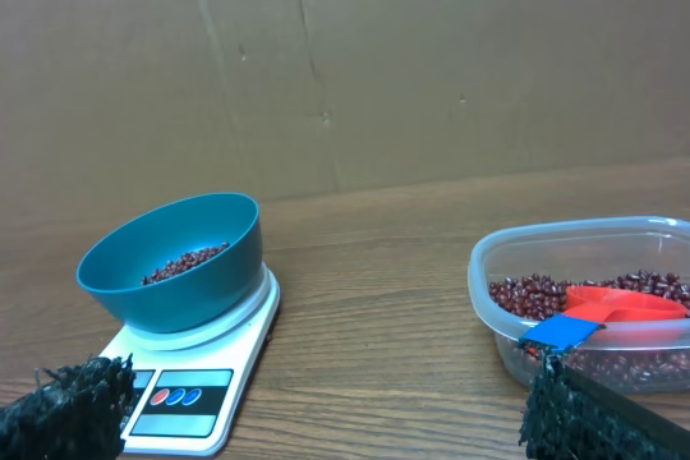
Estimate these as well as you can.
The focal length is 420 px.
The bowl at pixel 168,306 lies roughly 26 cm from the fingertips.
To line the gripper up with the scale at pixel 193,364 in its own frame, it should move 12 cm to the left and 17 cm down.
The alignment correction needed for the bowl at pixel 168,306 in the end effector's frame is 13 cm to the left and 12 cm down.
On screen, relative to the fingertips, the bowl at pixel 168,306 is higher.
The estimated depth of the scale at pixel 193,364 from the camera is 34 cm.
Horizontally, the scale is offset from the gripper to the left.
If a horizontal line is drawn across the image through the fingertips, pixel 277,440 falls below it.
